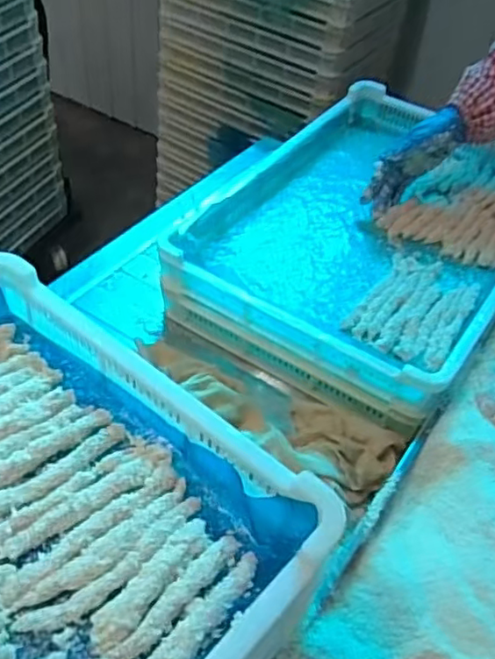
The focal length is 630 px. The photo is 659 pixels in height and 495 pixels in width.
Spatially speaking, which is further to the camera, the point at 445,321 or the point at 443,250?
the point at 443,250

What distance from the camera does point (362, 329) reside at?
78.0 centimetres

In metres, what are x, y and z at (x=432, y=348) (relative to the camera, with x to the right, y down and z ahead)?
(0.221, 0.025, 0.763)

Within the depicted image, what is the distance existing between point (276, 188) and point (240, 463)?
631mm

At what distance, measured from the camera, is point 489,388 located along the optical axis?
722 mm

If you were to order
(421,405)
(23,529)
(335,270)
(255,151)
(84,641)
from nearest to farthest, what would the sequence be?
1. (84,641)
2. (23,529)
3. (421,405)
4. (335,270)
5. (255,151)

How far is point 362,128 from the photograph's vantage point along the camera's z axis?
119.6 cm

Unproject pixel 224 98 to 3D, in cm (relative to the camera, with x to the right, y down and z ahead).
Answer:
(-7.4, -70.3, 202.0)

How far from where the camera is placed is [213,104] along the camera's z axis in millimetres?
2056

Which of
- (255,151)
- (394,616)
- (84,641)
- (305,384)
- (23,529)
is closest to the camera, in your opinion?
(84,641)

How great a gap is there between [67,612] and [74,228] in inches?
100.07

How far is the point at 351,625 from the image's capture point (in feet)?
1.720

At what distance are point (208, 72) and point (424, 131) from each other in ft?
4.181

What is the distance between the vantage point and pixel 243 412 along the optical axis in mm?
734

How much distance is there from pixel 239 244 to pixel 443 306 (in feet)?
0.938

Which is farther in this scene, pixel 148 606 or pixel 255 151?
pixel 255 151

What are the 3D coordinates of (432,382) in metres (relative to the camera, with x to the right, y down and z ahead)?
(0.192, 0.057, 0.660)

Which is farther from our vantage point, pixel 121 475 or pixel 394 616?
pixel 394 616

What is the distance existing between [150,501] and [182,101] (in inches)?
73.94

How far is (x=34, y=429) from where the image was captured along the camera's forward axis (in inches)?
18.84

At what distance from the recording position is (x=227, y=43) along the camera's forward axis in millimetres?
1930

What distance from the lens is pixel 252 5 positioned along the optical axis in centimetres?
182.8

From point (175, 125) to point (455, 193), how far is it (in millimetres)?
1354
